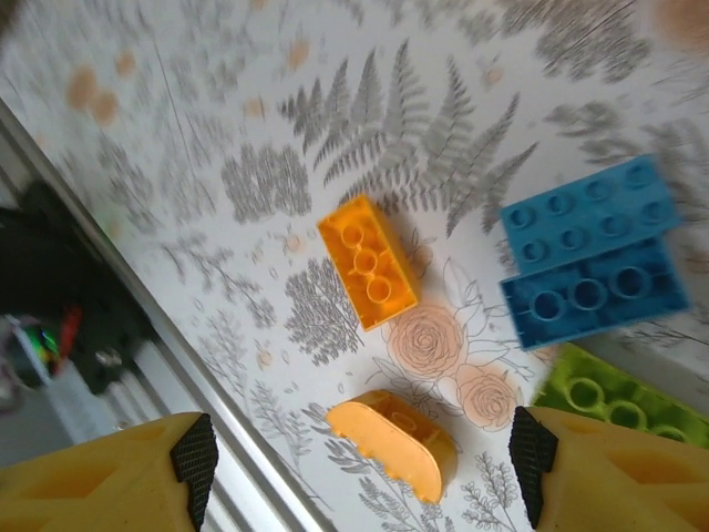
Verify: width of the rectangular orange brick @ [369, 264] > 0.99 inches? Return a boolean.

True

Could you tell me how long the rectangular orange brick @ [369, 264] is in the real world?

2.5 inches

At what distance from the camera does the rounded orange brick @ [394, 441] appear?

7.6 inches

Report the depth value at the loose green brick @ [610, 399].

6.8 inches

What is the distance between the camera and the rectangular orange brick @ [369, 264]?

8.7 inches

